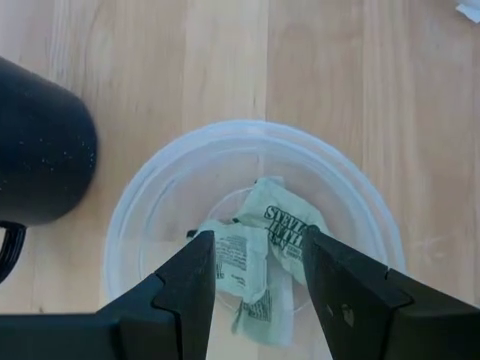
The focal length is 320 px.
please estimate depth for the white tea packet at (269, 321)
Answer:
Approximately 5.7 inches.
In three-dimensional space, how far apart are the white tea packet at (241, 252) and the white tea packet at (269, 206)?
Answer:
Approximately 1.0 inches.
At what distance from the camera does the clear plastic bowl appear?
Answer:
Approximately 5.9 inches.
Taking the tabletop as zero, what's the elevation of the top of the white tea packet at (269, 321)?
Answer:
Approximately 0.7 inches.
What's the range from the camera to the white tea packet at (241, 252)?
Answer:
Approximately 5.9 inches.
